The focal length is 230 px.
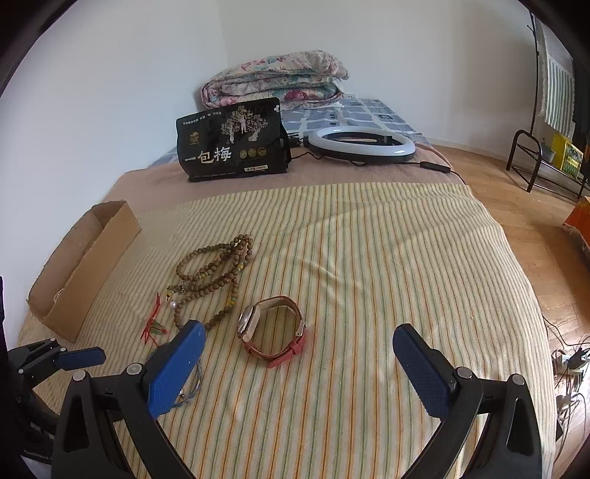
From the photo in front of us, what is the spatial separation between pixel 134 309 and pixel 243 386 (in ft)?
0.573

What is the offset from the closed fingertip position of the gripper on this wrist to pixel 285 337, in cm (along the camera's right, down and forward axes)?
(-1.1, 3.6, 6.4)

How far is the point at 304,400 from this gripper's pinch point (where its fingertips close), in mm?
81

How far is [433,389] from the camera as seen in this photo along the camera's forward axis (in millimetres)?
62

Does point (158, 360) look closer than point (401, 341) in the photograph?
Yes

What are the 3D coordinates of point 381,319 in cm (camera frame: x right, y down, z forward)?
(7.7, 5.8, 19.2)

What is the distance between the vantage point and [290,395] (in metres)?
0.156

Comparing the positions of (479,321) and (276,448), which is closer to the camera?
(276,448)

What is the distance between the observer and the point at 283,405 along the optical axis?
0.152m

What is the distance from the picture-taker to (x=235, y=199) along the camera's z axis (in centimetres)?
35.8

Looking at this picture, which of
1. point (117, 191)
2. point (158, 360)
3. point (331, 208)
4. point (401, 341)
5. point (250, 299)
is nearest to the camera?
point (158, 360)

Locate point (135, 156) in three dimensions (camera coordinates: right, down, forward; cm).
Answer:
(-61.0, -37.8, 63.8)

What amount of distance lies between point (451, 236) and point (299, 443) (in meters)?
0.285

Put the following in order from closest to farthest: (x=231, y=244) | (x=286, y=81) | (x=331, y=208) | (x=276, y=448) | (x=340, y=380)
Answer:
(x=276, y=448)
(x=340, y=380)
(x=231, y=244)
(x=331, y=208)
(x=286, y=81)

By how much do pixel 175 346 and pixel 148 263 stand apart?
0.259 metres

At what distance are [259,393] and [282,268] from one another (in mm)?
132

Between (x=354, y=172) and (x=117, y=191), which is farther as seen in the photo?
(x=117, y=191)

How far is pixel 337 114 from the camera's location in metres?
0.812

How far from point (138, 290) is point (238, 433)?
0.716 ft

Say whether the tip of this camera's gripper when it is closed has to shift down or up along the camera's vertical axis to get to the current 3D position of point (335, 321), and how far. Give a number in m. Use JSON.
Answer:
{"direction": "down", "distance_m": 0.023}

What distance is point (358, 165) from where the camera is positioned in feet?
1.331

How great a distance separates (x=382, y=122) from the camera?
72.4cm

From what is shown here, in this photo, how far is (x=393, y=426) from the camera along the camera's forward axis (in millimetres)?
124

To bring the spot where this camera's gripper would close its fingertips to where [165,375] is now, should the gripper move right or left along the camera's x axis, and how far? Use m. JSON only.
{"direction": "left", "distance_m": 0.049}

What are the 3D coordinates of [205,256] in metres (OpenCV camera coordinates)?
(-0.116, 0.000, 0.274)

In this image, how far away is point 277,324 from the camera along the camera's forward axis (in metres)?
0.204

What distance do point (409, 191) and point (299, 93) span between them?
0.915 metres
